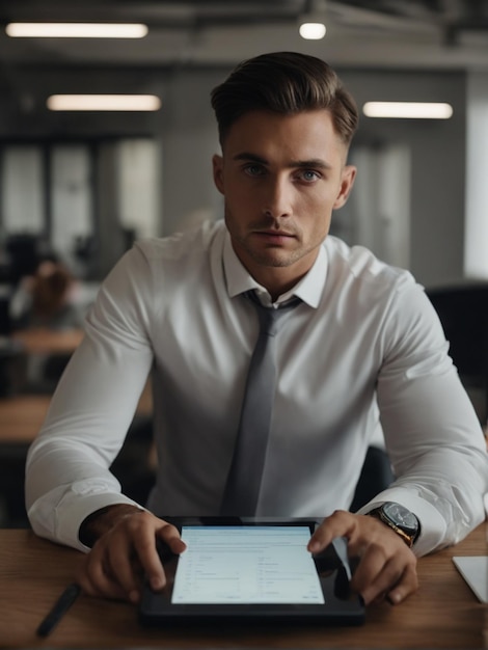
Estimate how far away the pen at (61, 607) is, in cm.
88.5
